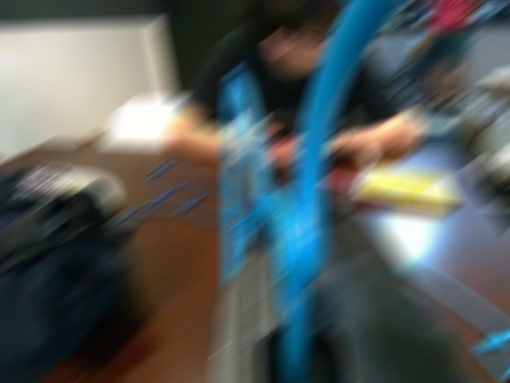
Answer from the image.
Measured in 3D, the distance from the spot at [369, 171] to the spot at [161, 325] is 43 cm.
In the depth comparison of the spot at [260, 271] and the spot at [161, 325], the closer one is the spot at [260, 271].
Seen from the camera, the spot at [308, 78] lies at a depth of 78 cm.
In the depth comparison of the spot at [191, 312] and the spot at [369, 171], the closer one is the spot at [191, 312].
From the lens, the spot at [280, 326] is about 6 cm away.
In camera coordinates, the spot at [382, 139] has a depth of 67 cm.
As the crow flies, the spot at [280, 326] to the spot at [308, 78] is 79 cm.
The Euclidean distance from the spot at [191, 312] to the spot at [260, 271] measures 30 cm.
